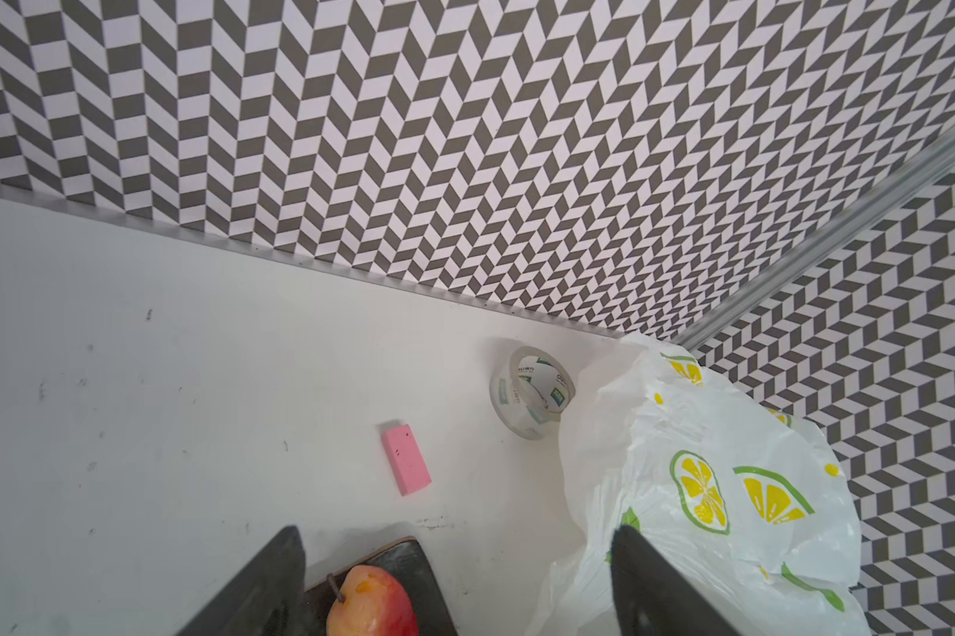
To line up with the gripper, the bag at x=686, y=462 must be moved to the left in this image.
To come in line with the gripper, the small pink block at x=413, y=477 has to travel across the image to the right.
